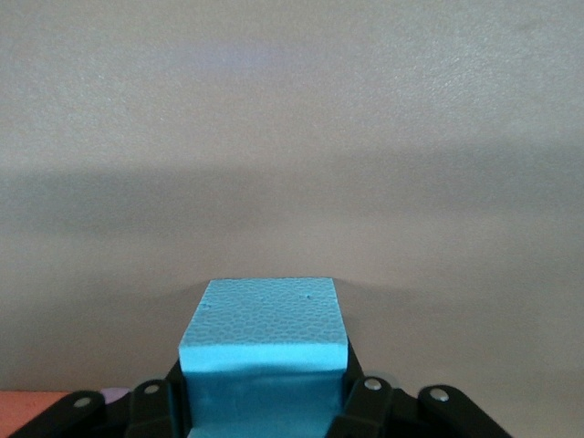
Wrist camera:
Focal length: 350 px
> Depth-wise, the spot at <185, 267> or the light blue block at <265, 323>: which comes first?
The light blue block at <265, 323>
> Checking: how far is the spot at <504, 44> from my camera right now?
About 0.149 metres
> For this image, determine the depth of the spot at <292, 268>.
About 0.172 metres
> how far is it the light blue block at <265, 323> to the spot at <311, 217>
About 0.056 metres
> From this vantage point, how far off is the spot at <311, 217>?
About 0.166 metres
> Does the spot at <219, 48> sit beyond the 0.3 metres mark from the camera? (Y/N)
N
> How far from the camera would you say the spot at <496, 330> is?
About 0.182 metres
